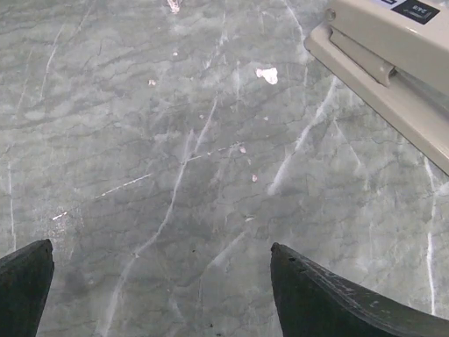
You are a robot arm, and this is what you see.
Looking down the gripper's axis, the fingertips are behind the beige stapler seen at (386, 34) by 9 cm.
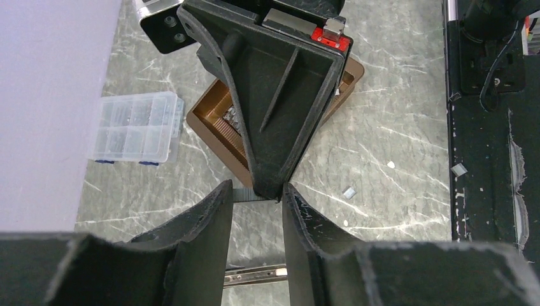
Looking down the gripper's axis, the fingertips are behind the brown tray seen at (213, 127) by 27 cm.
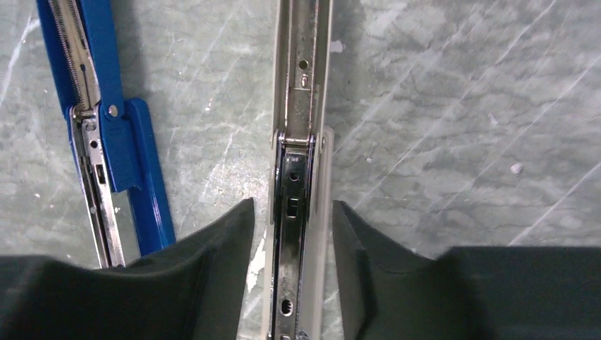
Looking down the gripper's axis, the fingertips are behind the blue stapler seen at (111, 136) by 3 cm.
